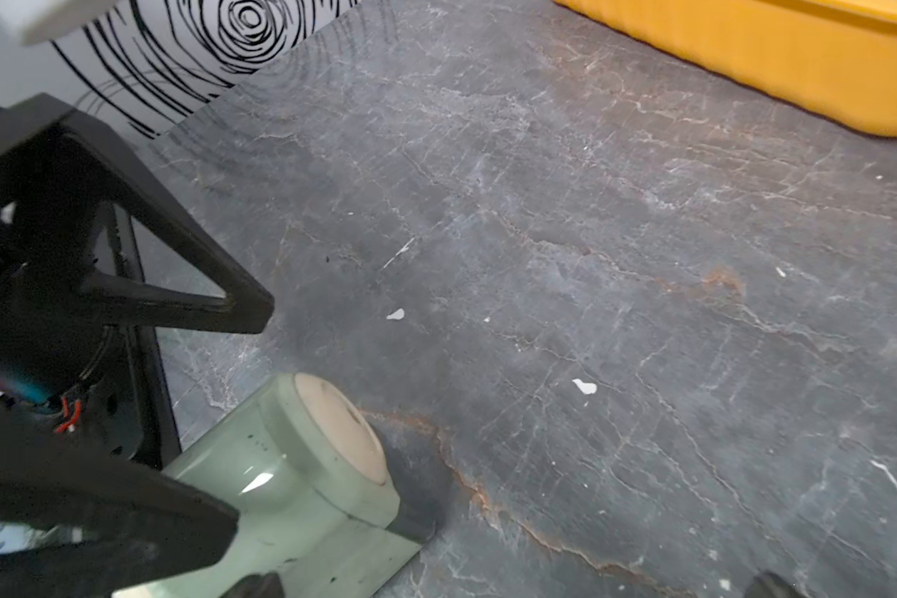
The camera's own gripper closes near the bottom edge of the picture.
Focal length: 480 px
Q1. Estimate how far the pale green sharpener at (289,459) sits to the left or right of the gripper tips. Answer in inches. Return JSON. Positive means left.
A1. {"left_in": 2.6}

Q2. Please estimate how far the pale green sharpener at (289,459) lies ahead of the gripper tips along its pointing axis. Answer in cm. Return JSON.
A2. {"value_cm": 4.7}

